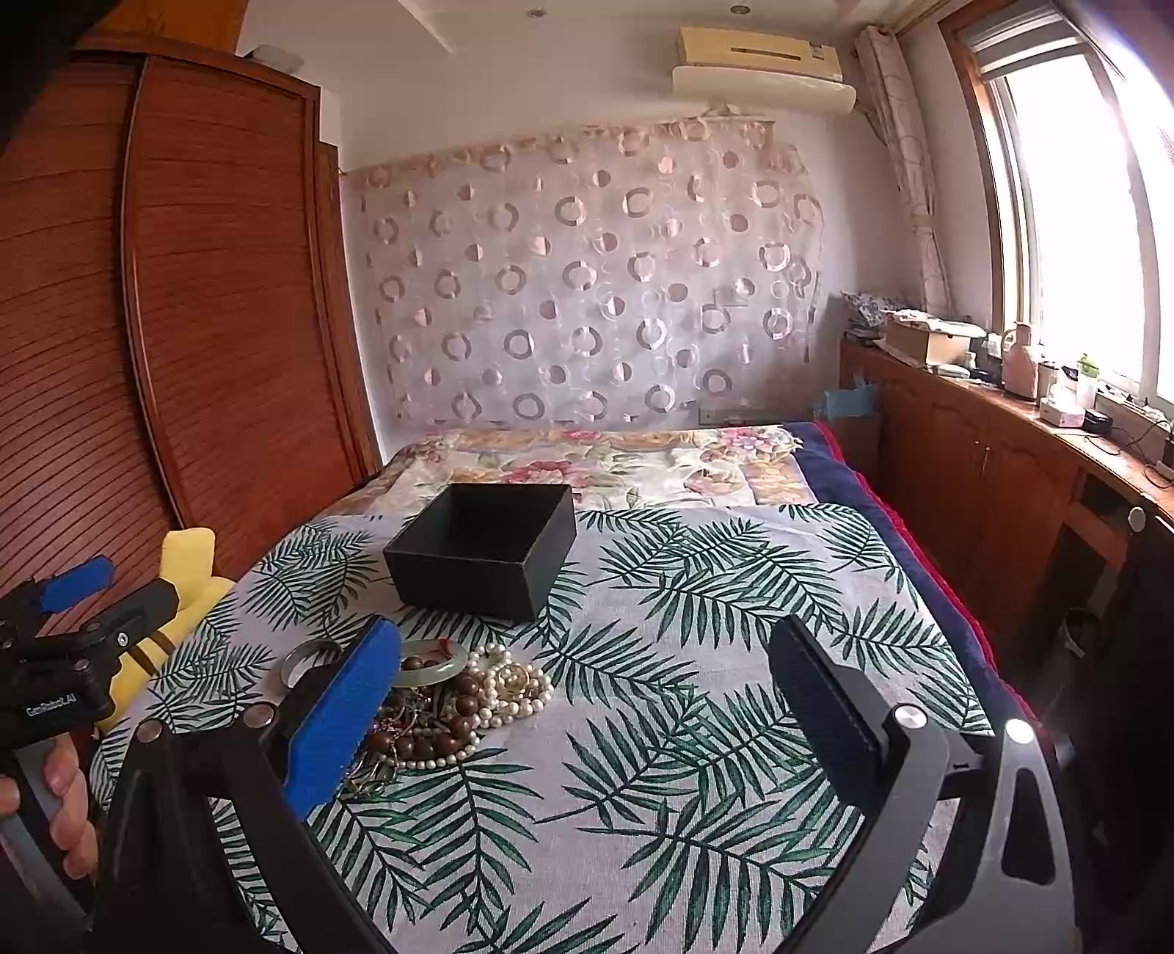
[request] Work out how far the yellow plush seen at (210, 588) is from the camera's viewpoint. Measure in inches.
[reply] 21.9
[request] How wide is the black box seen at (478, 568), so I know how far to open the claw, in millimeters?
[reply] 155
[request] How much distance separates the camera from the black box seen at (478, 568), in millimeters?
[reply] 322
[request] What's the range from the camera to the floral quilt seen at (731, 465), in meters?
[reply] 1.271
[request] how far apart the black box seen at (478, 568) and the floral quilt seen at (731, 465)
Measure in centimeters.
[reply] 108.5
